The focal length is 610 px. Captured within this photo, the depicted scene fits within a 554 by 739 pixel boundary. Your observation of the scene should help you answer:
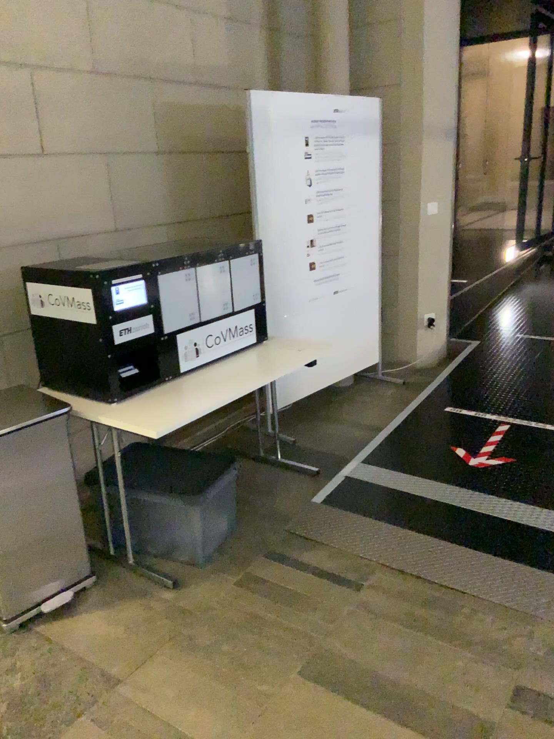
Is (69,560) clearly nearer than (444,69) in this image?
Yes

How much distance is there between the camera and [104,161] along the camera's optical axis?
10.5ft

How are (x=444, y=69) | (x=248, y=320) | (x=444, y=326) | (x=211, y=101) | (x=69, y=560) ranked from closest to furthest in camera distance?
(x=69, y=560), (x=248, y=320), (x=211, y=101), (x=444, y=69), (x=444, y=326)

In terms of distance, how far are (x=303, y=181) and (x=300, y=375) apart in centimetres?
118

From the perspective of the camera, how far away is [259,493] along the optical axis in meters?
3.07

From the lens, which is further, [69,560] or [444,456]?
[444,456]

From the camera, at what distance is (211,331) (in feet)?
9.13

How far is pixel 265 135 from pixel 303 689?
8.80ft

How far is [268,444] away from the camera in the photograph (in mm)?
3541

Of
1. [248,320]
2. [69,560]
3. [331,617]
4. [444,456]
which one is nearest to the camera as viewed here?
[331,617]

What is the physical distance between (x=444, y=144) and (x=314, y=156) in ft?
4.11

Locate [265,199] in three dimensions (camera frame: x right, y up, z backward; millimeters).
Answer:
(-58, 905, -3428)

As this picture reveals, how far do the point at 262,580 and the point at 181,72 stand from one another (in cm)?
283

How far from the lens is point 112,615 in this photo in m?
2.26

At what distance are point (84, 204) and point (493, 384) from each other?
2.64m

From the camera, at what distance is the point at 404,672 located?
1935mm

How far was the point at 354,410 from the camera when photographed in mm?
4055

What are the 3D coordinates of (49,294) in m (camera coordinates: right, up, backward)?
(-0.88, 0.26, -2.37)

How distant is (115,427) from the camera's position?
2244 mm

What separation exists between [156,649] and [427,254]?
3.38m

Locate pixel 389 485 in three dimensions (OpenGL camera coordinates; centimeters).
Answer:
(56, -61, -302)

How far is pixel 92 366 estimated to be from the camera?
94.9 inches

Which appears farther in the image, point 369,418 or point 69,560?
point 369,418
